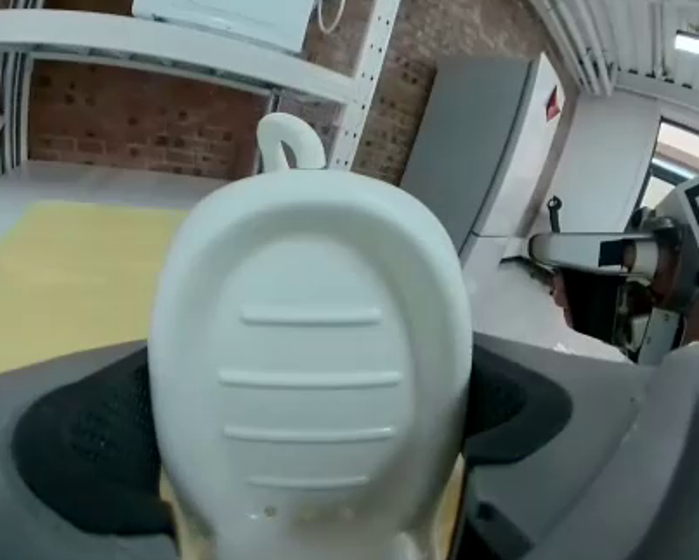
From the lens, the soap dish at x=309, y=364 is about 82 mm away.
Seen from the camera, point x=122, y=26 lies at a depth of 158 mm.
In this image, the depth of point x=240, y=240 is roughly 72 mm.
From where the picture was taken, point x=302, y=214 is about 73 mm away.
From point x=240, y=240 to point x=238, y=413 it is 57 mm.
In this image, the depth of point x=238, y=413 is roughly 80 mm.
